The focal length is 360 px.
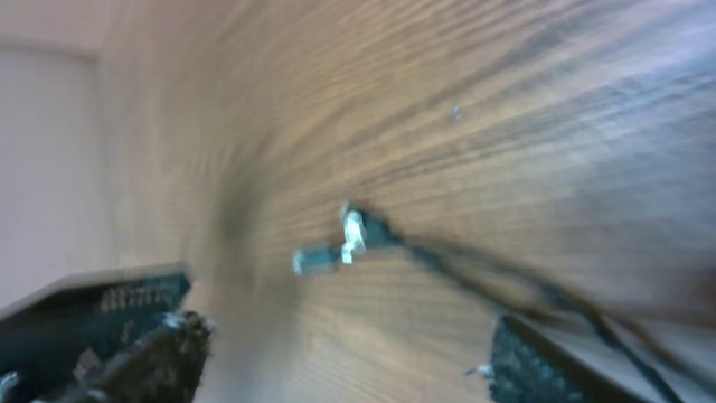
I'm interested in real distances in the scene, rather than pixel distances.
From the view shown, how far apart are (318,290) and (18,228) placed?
70.7 centimetres

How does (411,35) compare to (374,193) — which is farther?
(374,193)

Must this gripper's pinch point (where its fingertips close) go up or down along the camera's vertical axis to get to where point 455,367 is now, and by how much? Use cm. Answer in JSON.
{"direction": "down", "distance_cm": 3.4}

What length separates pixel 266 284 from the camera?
0.264m

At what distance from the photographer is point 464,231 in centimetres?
14.1

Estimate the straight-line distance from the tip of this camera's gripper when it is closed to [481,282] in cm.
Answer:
6.4

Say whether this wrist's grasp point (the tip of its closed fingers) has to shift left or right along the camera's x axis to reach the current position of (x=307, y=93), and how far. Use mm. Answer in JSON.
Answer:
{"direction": "left", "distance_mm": 27}

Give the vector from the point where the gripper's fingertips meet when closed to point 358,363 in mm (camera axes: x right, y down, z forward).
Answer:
(2, 53, 101)

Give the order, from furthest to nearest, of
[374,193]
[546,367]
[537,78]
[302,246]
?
[302,246] > [374,193] > [537,78] > [546,367]

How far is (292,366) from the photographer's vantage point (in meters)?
0.248

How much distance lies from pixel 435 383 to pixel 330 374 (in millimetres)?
79

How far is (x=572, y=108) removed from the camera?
0.110 m

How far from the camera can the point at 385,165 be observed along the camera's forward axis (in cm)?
16.9

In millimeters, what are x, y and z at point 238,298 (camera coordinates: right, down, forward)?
(-97, 83, 304)

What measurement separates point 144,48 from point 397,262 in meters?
0.467

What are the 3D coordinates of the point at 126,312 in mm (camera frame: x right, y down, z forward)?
(-140, 69, 221)

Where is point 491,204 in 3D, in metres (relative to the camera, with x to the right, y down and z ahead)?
(0.050, 0.002, 0.132)

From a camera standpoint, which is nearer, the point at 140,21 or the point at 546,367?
the point at 546,367

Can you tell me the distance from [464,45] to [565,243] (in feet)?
0.257

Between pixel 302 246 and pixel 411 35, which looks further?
pixel 302 246

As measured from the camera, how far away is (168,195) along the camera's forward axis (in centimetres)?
43.2

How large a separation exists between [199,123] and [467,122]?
0.276 m

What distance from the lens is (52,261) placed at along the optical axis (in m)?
0.663

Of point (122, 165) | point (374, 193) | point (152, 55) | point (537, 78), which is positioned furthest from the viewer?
point (122, 165)

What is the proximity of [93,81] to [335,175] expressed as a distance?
75.6 cm

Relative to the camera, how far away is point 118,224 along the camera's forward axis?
0.691 m

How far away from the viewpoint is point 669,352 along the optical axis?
98mm
